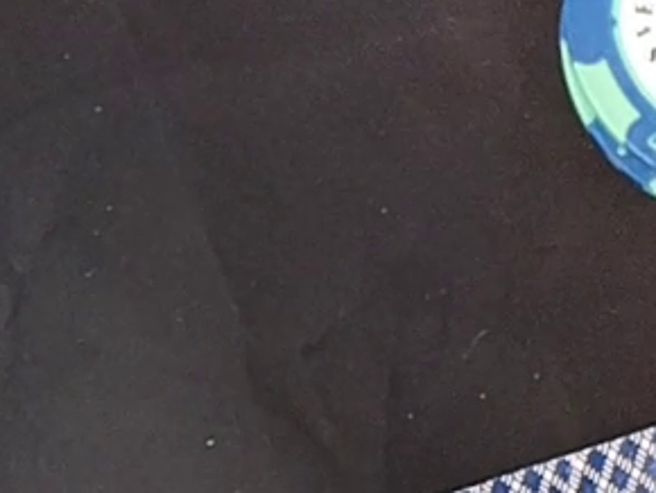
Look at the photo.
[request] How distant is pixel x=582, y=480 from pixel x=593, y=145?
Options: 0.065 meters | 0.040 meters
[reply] 0.040 meters
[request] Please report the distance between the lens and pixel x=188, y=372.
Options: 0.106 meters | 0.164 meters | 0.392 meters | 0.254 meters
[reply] 0.106 meters
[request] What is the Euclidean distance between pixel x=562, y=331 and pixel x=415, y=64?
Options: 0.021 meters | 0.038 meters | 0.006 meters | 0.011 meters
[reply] 0.038 meters
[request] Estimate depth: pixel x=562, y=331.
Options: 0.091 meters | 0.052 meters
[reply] 0.091 meters
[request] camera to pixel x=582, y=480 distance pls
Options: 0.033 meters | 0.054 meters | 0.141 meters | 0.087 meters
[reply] 0.087 meters
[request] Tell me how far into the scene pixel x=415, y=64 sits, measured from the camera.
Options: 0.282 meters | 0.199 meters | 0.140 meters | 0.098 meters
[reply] 0.098 meters
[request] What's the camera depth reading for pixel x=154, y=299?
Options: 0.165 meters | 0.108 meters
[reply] 0.108 meters
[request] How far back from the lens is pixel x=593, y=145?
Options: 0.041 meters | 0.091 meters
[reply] 0.091 meters
